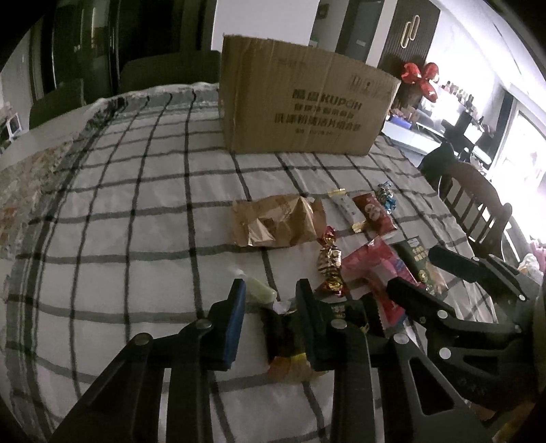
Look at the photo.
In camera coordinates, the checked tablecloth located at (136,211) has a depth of 18 cm.
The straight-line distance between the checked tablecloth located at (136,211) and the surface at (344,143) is 29 cm.
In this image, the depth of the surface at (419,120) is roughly 200 cm.
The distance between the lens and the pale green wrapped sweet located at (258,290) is 15 cm.
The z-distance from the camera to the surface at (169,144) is 25 cm.
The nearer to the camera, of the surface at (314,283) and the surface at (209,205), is the surface at (314,283).
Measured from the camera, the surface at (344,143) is 28 cm away.
